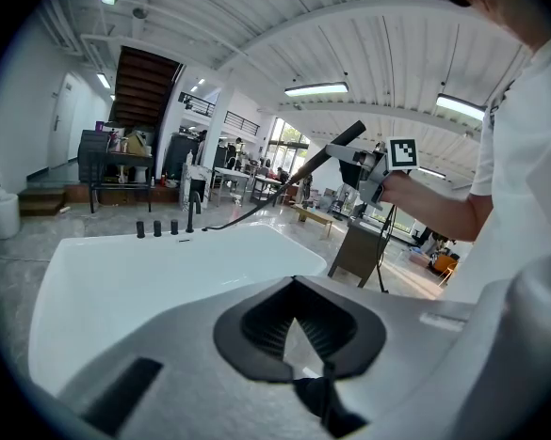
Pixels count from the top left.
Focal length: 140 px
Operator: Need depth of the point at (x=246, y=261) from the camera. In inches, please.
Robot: Approximately 49.2 in.
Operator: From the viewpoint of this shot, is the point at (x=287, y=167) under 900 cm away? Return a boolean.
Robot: true
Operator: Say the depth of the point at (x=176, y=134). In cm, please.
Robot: 224.9 cm.
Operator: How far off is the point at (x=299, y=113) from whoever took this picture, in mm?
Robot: Close to 3386 mm.
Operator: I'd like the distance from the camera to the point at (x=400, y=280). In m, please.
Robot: The camera is 1.986 m from the point at (x=400, y=280).
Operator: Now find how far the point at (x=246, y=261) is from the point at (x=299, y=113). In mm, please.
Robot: It's about 4136 mm.
